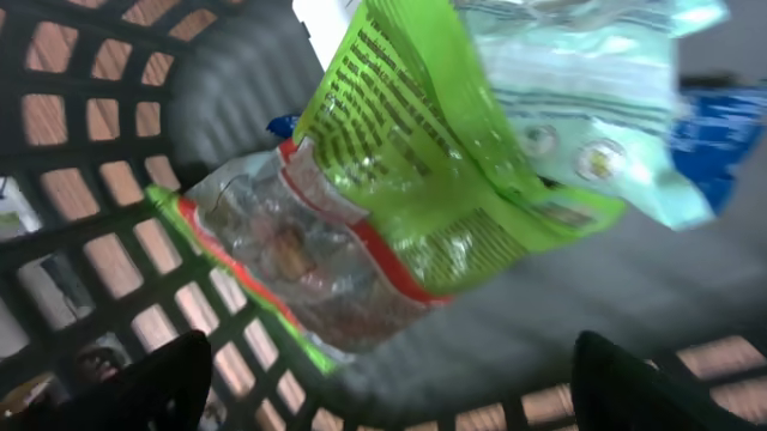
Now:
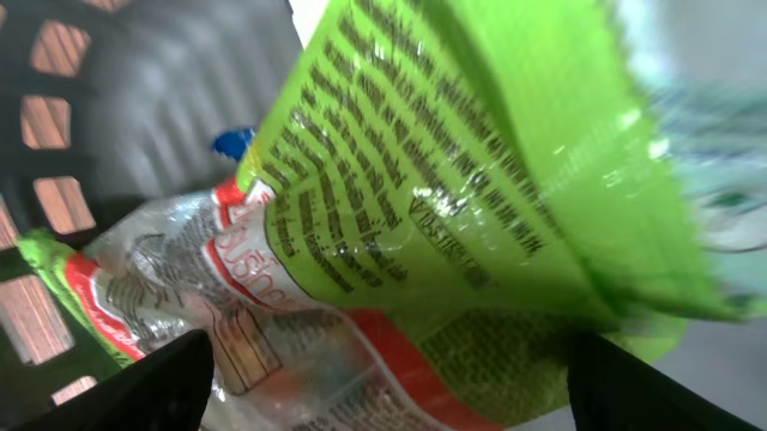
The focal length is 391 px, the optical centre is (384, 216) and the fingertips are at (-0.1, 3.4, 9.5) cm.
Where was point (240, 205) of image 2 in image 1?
[294, 152]
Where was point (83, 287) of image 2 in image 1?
[190, 217]
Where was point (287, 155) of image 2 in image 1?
[323, 119]
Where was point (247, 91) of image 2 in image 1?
[279, 88]
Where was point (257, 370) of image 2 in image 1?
[301, 269]
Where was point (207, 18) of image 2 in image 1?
[250, 41]
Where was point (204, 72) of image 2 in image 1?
[248, 78]
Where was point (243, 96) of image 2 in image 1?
[276, 92]
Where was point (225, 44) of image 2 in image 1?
[263, 59]
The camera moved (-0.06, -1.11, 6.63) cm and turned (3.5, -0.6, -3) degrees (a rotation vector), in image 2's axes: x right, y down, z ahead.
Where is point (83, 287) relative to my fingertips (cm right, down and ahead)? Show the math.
Match in image 1: (190, 217)
Lens distortion: small
With the camera's turn undone = (190, 217) rotated by (-3.5, 0.6, 3) degrees = (194, 231)
Disparity in x = 194 − 83 = 111 px
Pixels from centre = 194 − 384 = -190 px
Depth = (focal length × move right − pixels from centre × move ahead) / disparity = (391 × (-0.06) − (-190) × 6.63) / 111 = (-23.46 − (-1259.7)) / 111 = 1236.24 / 111 = 11.1 cm
Right of the camera ≈ -8.7 cm
Down from the camera ≈ 2.1 cm
Offset = (right, down, depth) − fingertips = (-8.7, 2.1, 11.1) − (-0.1, 3.4, 9.5) = (-8.6, -1.3, 1.6) cm
Is that point where the fingertips would close? no
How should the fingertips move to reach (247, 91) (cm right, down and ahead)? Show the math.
Match in image 1: (279, 88)
Lens distortion: small
With the camera's turn undone = (279, 88) rotated by (-3.5, 0.6, 3) degrees = (291, 109)
Disparity in x = 291 − 247 = 44 px
Pixels from centre = 291 − 384 = -93 px
Depth = (focal length × move right − pixels from centre × move ahead) / disparity = (391 × (-0.06) − (-93) × 6.63) / 44 = (-23.46 − (-616.59)) / 44 = 593.13 / 44 = 13.5 cm
Right of the camera = (x − centre x) × depth / focal length = (247 − 384) × 13.5 / 391 = -4.7 cm
Down from the camera = (y − centre y) × depth / focal length = (91 − 216) × 13.5 / 391 = -4.3 cm
Offset = (right, down, depth) − fingertips = (-4.7, -4.3, 13.5) − (-0.1, 3.4, 9.5) = (-4.6, -7.7, 4.0) cm
Is that point where the fingertips would close? no
